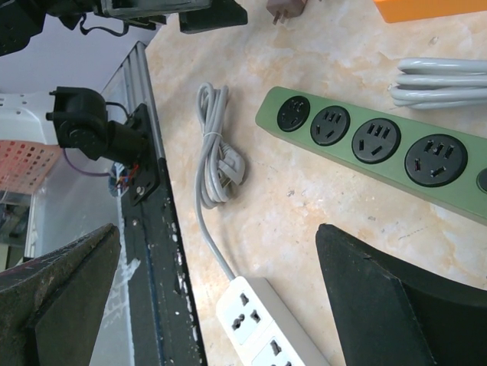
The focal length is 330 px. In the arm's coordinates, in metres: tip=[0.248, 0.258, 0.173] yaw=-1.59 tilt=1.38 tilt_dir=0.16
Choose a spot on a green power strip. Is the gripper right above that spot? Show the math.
Green power strip: at (485, 177)
Going straight down, the gripper lands at: (362, 275)
Offset right in the picture ≈ 0.095 m
Offset up in the picture ≈ 0.040 m
Picture right, in the arm's axes = (cos(yaw), sin(yaw)) = (cos(-1.59), sin(-1.59)) = (-0.019, -1.000)
Picture up, in the arm's axes = (-sin(yaw), cos(yaw)) = (1.000, -0.019)
Move = offset right × picture right + offset up × picture up = 0.095 × (-0.019, -1.000) + 0.040 × (1.000, -0.019) = (0.038, -0.096) m
Target = tip + move = (0.248, 0.258) + (0.038, -0.096) = (0.286, 0.162) m
Length of the move = √(0.038² + (-0.096)²) = 0.103 m
Lined up (within 0.02 m)? 0.103 ≥ 0.02, so no
